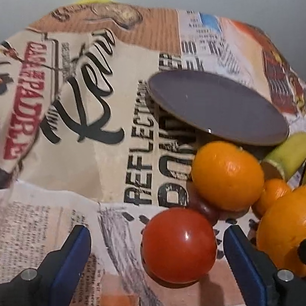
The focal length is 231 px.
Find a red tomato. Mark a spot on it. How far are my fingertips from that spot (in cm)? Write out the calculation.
Where the fingertips would meet: at (157, 228), depth ≈ 13.1 cm
Red tomato: at (178, 246), depth ≈ 12.7 cm
Forward = object depth - fingertip depth = 12.7 - 13.1 = -0.4 cm
Right of the fingertips ≈ 1.2 cm
Down from the fingertips ≈ 1.0 cm
Distance = √(forward² + right² + down²) = √((-0.4)² + 1.2² + 1.0²) = 1.6 cm
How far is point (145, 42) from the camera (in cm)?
41.3
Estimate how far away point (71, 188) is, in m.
0.18
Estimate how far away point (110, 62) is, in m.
0.33
